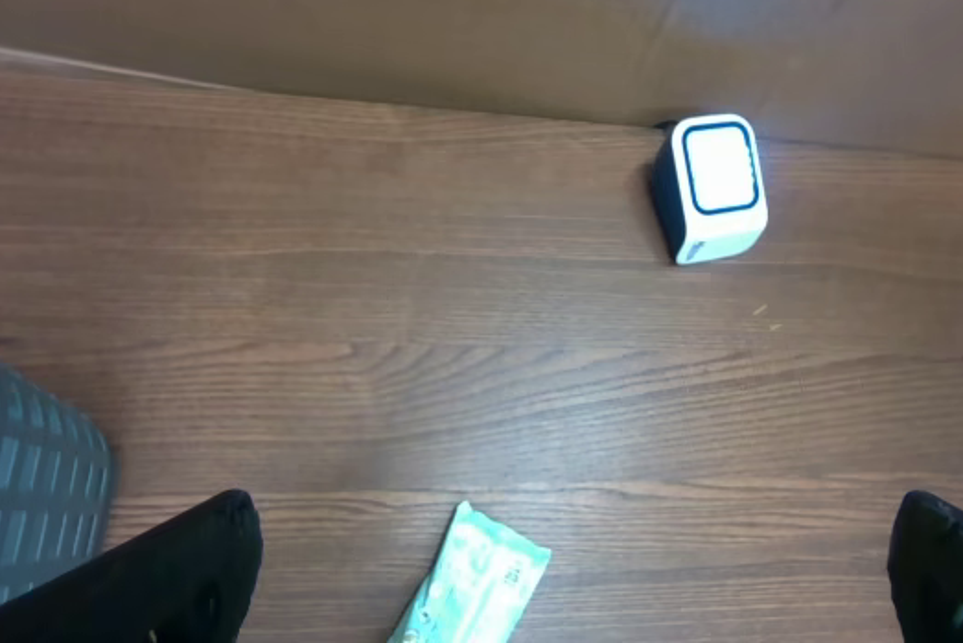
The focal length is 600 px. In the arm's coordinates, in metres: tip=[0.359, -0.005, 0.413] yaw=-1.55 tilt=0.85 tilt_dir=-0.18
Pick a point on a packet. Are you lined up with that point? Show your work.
Packet: at (475, 590)
Going straight down, the gripper lands at: (449, 540)
Gap right in the image ≈ 0.022 m
Gap up in the image ≈ -0.035 m
Image right, in the arm's axes = (cos(yaw), sin(yaw)) = (cos(-1.55), sin(-1.55)) = (0.021, -1.000)
Image up, in the arm's axes = (-sin(yaw), cos(yaw)) = (1.000, 0.021)
Move = gap right × image right + gap up × image up = 0.022 × (0.021, -1.000) + (-0.035) × (1.000, 0.021) = (-0.035, -0.023) m
Target = tip + move = (0.359, -0.005) + (-0.035, -0.023) = (0.324, -0.028) m
Length of the move = √((-0.035)² + (-0.023)²) = 0.042 m
Lined up (within 0.02 m)? 0.042 ≥ 0.02, so no
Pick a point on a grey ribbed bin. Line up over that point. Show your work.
Grey ribbed bin: at (41, 450)
Going straight down, the gripper lands at: (449, 540)
Gap right in the image ≈ -0.240 m
Gap up in the image ≈ 0.044 m
Image right, in the arm's axes = (cos(yaw), sin(yaw)) = (cos(-1.55), sin(-1.55)) = (0.021, -1.000)
Image up, in the arm's axes = (-sin(yaw), cos(yaw)) = (1.000, 0.021)
Move = gap right × image right + gap up × image up = -0.240 × (0.021, -1.000) + 0.044 × (1.000, 0.021) = (0.039, 0.241) m
Target = tip + move = (0.359, -0.005) + (0.039, 0.241) = (0.398, 0.236) m
Length of the move = √(0.039² + 0.241²) = 0.244 m
Lined up before moving (within 0.02 m)? 0.244 ≥ 0.02, so no
